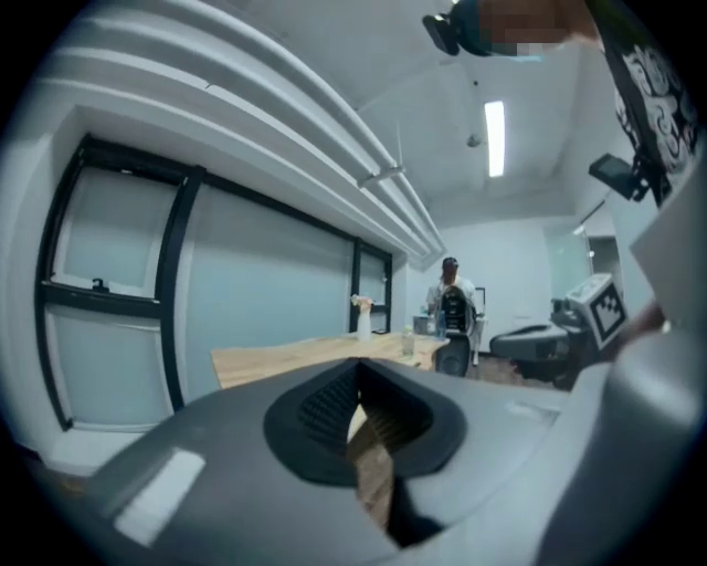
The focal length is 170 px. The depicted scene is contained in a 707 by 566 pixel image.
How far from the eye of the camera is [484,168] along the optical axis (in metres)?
2.233

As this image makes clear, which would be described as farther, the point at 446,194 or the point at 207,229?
the point at 446,194

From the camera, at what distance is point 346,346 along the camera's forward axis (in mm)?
1022

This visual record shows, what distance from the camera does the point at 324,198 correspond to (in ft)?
4.232

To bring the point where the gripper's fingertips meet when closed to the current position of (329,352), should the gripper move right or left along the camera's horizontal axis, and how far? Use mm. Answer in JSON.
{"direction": "left", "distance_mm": 154}

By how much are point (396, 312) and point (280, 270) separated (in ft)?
6.300

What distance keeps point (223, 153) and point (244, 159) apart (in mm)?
134

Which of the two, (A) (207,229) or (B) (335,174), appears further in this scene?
(B) (335,174)

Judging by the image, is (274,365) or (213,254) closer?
(274,365)

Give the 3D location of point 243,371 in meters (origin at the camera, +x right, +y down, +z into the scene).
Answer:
(-0.427, 0.358, 0.516)

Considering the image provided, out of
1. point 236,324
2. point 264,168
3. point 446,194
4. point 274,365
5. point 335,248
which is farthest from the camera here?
point 446,194

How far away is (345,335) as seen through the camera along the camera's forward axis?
4.372 ft

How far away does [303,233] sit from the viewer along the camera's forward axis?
153.2 cm

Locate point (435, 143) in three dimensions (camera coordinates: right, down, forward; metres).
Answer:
(1.238, -2.093, 2.014)

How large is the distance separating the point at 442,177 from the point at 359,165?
256.5 centimetres

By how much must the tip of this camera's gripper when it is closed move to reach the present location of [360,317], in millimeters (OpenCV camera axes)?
(29, 243, 1116)

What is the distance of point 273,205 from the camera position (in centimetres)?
123.6

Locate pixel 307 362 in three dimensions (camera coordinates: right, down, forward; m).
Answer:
(-0.225, 0.394, 0.719)

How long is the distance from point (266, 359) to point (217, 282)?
27.66 inches

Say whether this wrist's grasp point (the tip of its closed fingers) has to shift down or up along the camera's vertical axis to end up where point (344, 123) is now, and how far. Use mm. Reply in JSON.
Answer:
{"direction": "up", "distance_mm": 945}

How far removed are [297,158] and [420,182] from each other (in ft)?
9.327

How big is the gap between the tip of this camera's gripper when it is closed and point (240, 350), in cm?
91.0

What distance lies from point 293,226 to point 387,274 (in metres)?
1.742

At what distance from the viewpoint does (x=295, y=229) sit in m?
1.467

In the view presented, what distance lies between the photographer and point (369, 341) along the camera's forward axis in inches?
46.25

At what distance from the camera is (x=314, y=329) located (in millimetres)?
1601

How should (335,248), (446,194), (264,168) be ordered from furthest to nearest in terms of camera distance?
(446,194) → (335,248) → (264,168)
